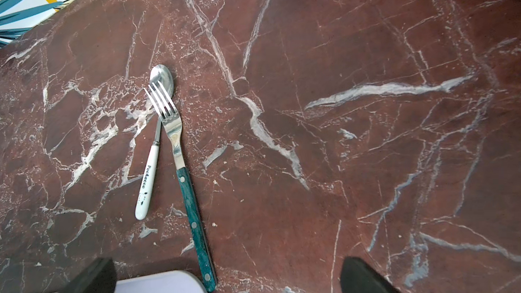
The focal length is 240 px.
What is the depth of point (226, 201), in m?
0.251
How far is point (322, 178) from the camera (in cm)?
22.2
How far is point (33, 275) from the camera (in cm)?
32.5
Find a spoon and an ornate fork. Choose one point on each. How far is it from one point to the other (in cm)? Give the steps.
Spoon: pixel (160, 75), depth ~ 30.1 cm
Ornate fork: pixel (158, 95), depth ~ 29.4 cm
Difference across the image ~ 2.5 cm
Depth difference = 30.1 - 29.4 = 0.7 cm
Total distance = sqrt(difference across the image**2 + depth difference**2) = sqrt(2.5**2 + 0.7**2) = 2.6 cm
